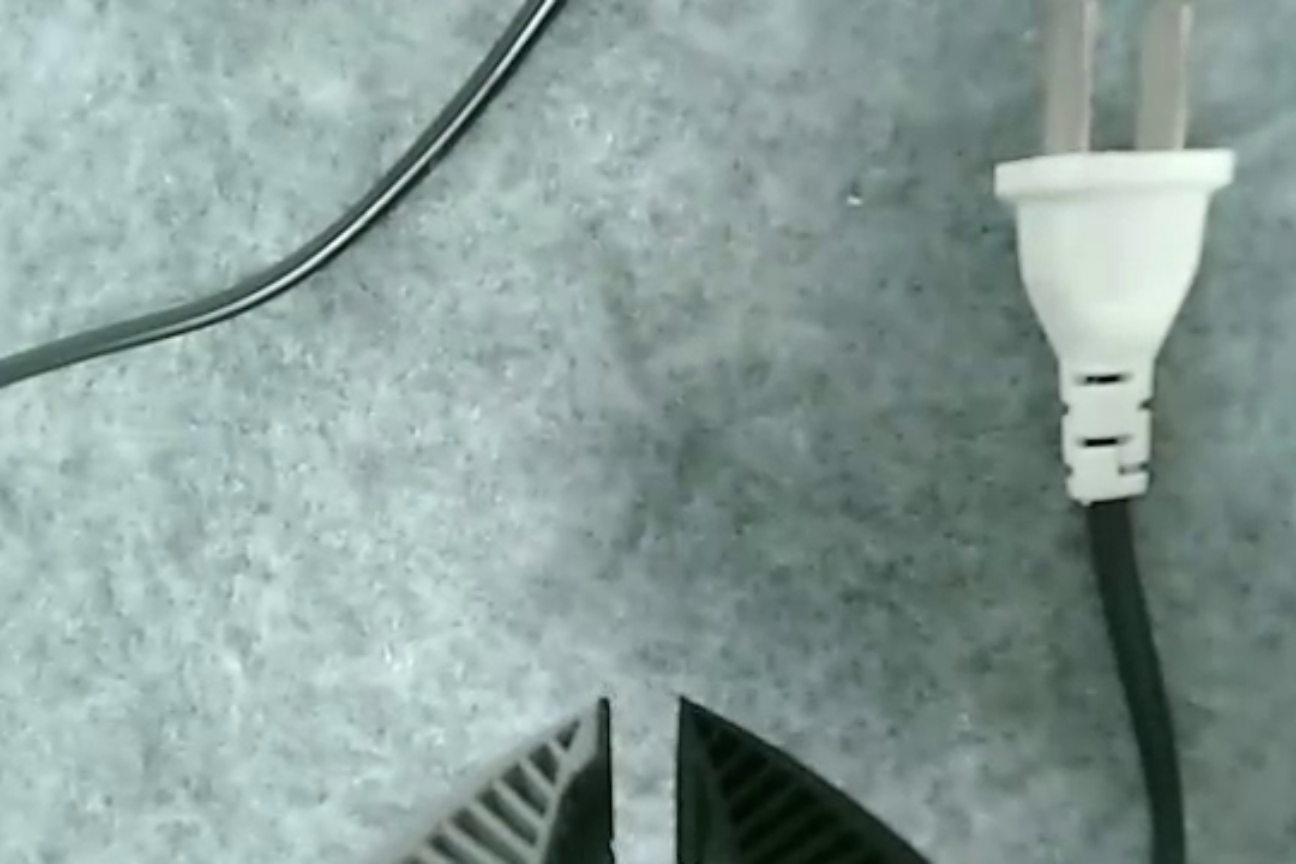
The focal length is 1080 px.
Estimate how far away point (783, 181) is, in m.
0.140
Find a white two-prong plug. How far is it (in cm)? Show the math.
Location: (1112, 222)
Endpoints: (1016, 217), (1198, 264)
Size in pixels = √((1198 - 1016)² + (264 - 217)²) = 188 px
Actual size ≈ 2.1 cm
Distance = focal length · actual size / size in pixels = 1080 · 2.1 / 188 = 12.1 cm
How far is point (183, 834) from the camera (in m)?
0.174
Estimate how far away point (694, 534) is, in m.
0.147
